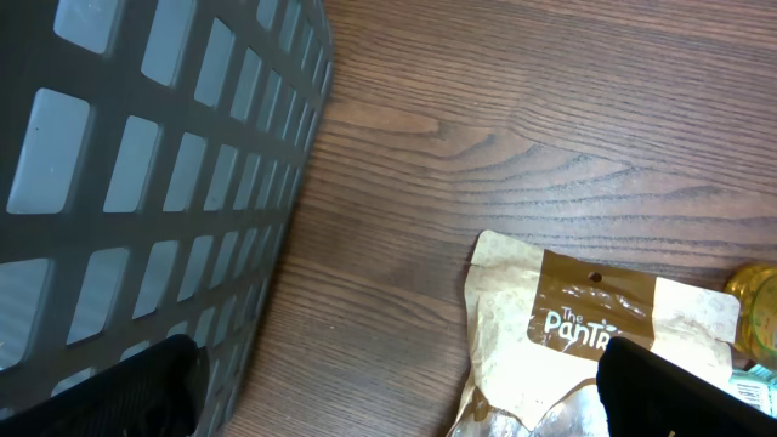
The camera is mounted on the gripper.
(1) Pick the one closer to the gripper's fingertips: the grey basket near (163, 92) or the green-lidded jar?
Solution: the grey basket
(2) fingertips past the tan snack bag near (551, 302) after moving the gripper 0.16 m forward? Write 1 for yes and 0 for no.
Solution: 1
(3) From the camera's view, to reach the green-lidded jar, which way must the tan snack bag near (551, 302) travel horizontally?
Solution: right
